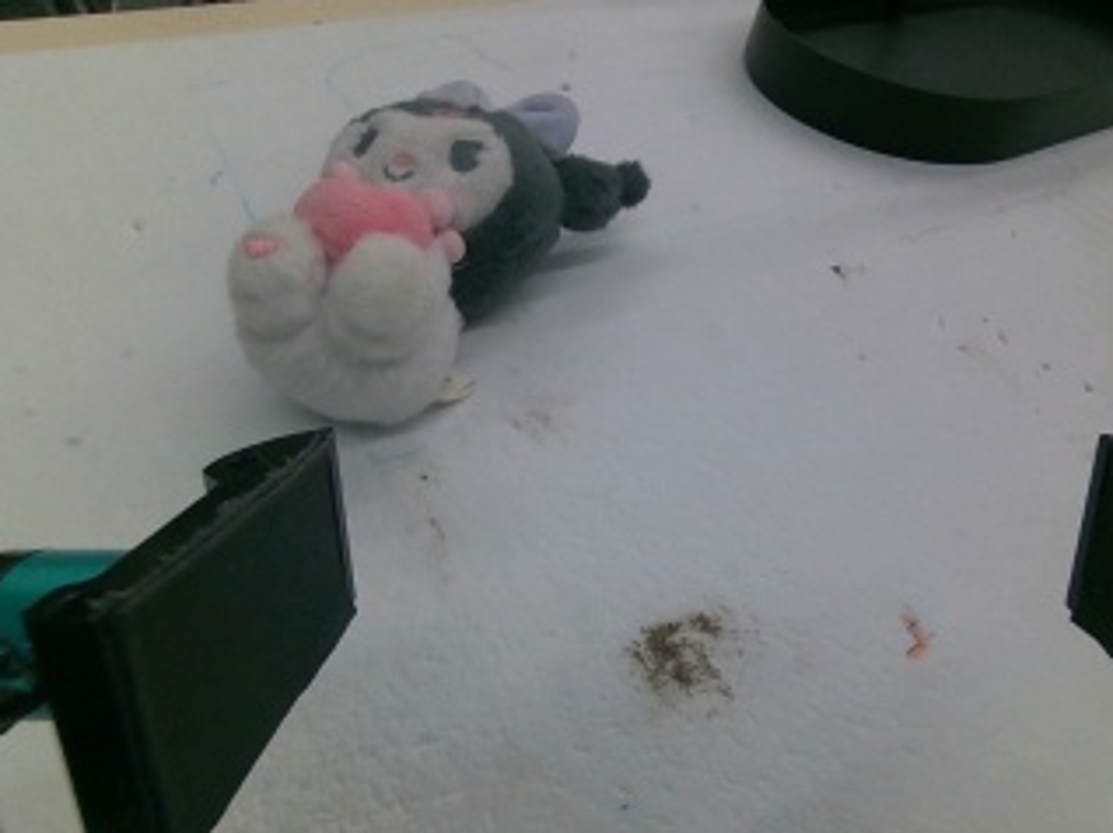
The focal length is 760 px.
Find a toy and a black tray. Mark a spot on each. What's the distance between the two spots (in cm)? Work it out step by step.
Toy: at (435, 141), depth ≈ 19.8 cm
Black tray: at (908, 96), depth ≈ 31.0 cm
Gap across the image ≈ 17.5 cm
Depth gap = 31.0 − 19.8 = 11.2 cm
Straight-line distance = √(gap across the image² + depth gap²) = √(17.5² + 11.2²) = 20.8 cm
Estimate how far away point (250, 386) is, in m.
0.20
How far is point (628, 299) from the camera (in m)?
0.25
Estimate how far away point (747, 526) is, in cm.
19.2
